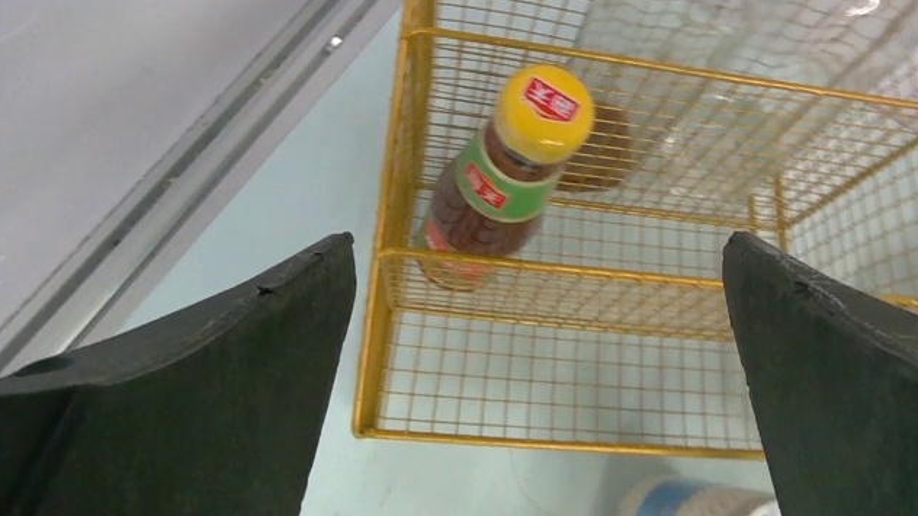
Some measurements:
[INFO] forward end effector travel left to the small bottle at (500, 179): 3 in
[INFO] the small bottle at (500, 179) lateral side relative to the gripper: left
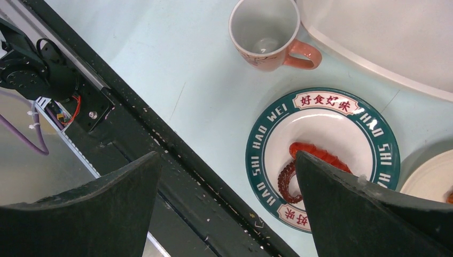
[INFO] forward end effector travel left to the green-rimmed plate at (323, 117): 6 in
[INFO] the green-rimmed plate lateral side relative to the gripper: right
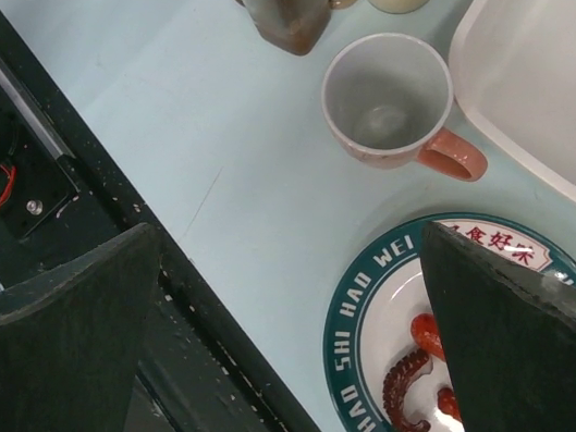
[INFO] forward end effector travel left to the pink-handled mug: 8 in
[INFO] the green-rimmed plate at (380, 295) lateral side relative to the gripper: right
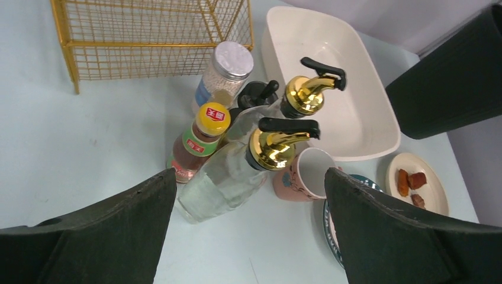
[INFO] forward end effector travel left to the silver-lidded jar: 8 in
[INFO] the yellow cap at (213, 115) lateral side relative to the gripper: left
